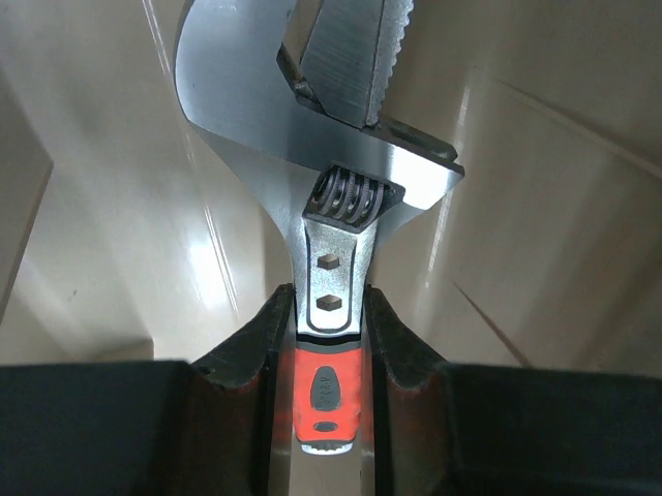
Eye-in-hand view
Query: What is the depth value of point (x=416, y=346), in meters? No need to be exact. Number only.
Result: 0.09
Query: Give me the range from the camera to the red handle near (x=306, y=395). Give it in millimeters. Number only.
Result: 174
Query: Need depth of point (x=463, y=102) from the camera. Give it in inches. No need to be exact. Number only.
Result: 7
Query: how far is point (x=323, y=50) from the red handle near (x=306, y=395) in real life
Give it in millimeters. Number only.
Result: 141
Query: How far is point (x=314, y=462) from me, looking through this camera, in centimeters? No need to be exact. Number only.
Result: 30
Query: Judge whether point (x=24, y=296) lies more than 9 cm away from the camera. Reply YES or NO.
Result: YES
